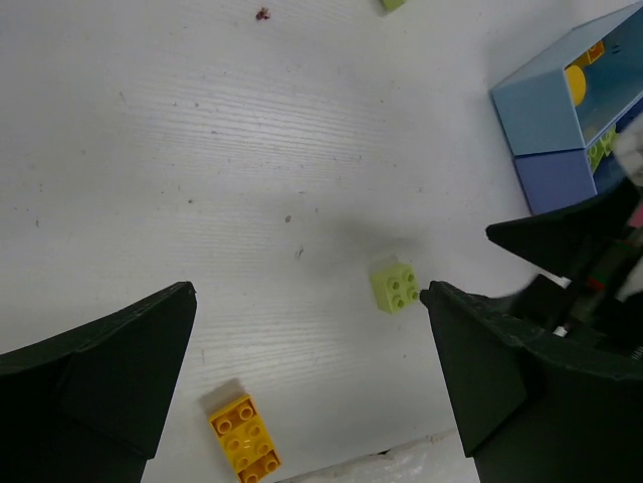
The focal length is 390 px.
Horizontally speaking, is the orange-yellow square brick at (237, 425) between the lime-green studded plastic brick at (396, 286) and the right edge of the image?
Answer:
no
Name the side of the lime-green studded plastic brick at (396, 286) where the orange-yellow square brick at (237, 425) is, left or right.
Answer:
left
